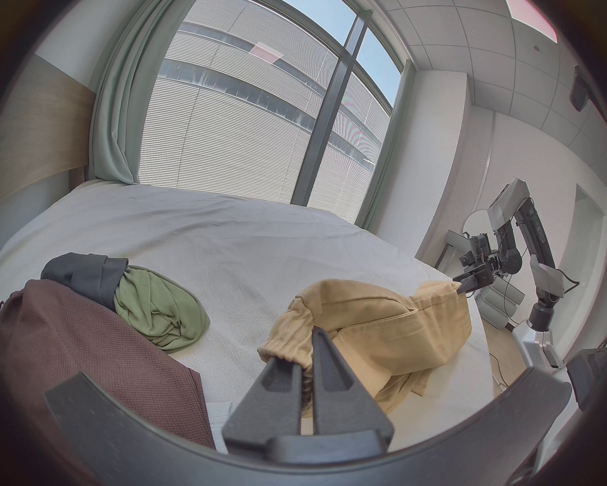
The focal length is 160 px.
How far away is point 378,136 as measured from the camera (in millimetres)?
1739

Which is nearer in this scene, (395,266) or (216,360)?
(216,360)

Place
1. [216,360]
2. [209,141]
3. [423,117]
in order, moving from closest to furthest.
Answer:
[216,360]
[209,141]
[423,117]

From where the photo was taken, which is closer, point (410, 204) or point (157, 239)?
point (157, 239)

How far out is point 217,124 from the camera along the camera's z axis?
0.855 meters

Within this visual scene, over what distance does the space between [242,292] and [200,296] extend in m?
0.071

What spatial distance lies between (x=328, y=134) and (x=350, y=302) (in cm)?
158.2

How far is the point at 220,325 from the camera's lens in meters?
0.200

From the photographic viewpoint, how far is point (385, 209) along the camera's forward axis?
2.001m

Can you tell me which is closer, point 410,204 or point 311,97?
point 311,97

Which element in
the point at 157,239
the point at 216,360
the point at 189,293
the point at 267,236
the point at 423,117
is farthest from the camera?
the point at 423,117

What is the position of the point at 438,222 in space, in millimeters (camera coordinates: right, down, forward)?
(1943, -296, 1911)

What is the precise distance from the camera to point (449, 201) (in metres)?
1.866

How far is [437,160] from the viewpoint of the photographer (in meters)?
1.475

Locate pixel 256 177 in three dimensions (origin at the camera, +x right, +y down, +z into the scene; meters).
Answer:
(-0.367, -0.526, 1.232)

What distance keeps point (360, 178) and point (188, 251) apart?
2.009m

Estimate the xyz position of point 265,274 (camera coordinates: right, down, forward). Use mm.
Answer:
(-81, 67, 345)

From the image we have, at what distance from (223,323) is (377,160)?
224.8cm

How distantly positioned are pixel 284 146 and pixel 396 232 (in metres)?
1.645

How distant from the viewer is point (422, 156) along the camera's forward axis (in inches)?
62.90

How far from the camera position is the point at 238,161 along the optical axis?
1.080 meters

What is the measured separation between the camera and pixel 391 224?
6.413 ft

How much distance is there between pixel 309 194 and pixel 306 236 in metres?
0.916
